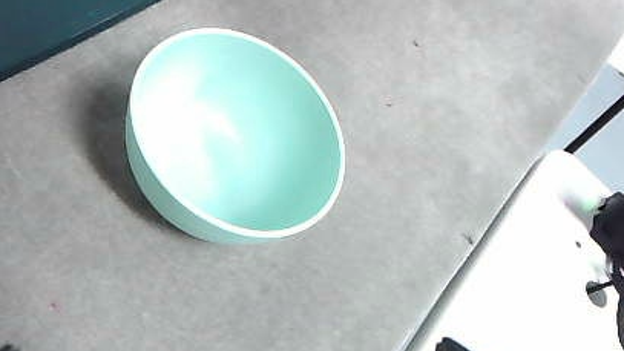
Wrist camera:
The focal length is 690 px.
**Question:** How broad is the bowl located at (x=236, y=131) (cm)?
**Answer:** 11.9

**Question:** Find the depth of the bowl located at (x=236, y=131). Measure in cm.
**Answer:** 42.3

